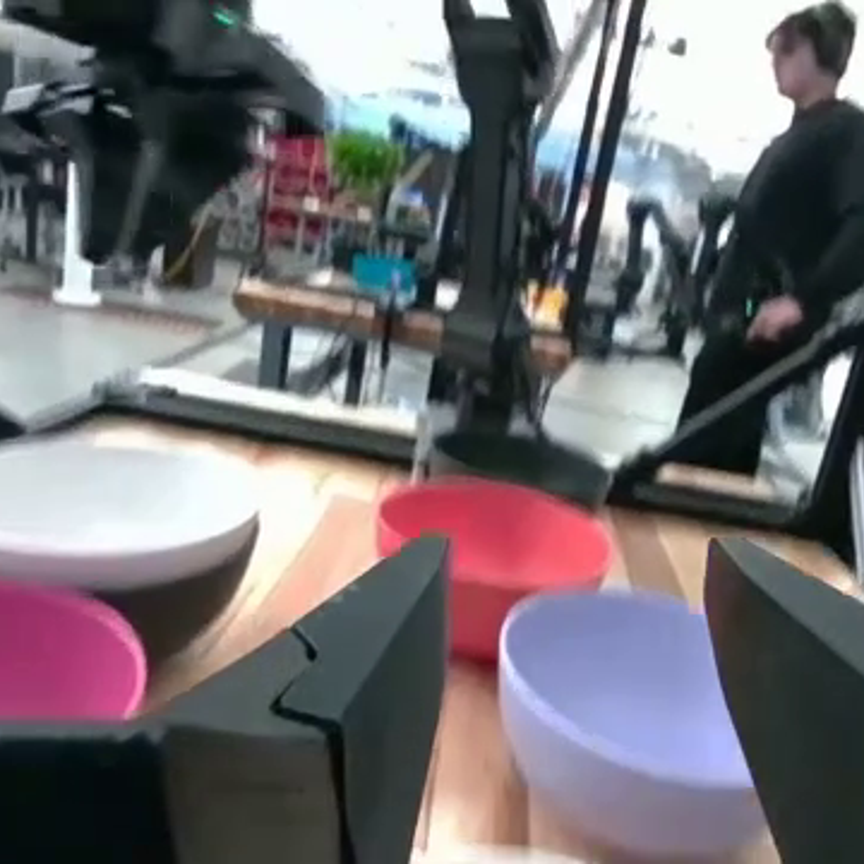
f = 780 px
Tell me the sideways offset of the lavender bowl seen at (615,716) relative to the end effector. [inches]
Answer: 1.5 to the right
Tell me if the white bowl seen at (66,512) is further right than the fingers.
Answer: No.
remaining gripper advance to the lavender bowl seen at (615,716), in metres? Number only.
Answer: 0.226
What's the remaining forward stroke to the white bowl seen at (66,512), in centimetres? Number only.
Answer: 30.1
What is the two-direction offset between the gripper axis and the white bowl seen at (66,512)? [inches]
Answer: 10.6 to the left; 5.3 down
